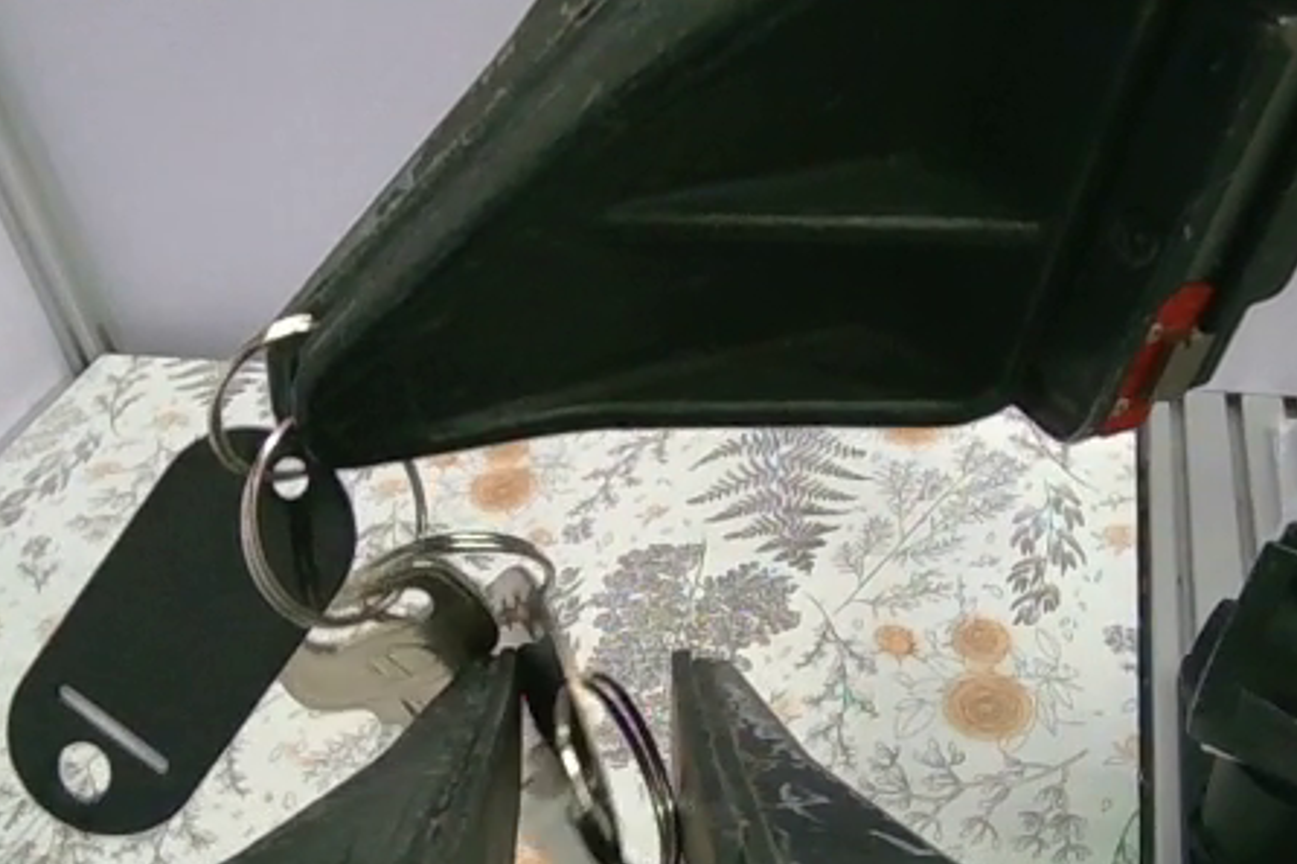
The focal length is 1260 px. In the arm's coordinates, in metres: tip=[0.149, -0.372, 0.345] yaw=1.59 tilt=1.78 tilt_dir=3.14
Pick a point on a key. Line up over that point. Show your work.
Key: pixel (379, 673)
Going straight down, the gripper lands at: (609, 685)
Gap right in the picture ~ -0.024 m
Gap up in the picture ~ -0.006 m
Picture right, in the arm's axes = (cos(yaw), sin(yaw)) = (cos(1.59), sin(1.59)) = (-0.019, 1.000)
Picture up, in the arm's axes = (-sin(yaw), cos(yaw)) = (-1.000, -0.019)
Move = gap right * picture right + gap up * picture up = -0.024 * (-0.019, 1.000) + (-0.006) * (-1.000, -0.019) = (0.006, -0.024) m
Target = tip + move = (0.149, -0.372) + (0.006, -0.024) = (0.155, -0.396) m
Length of the move = sqrt(0.006**2 + (-0.024)**2) = 0.025 m
Already lined up (within 0.02 m)? 0.025 >= 0.02, so no
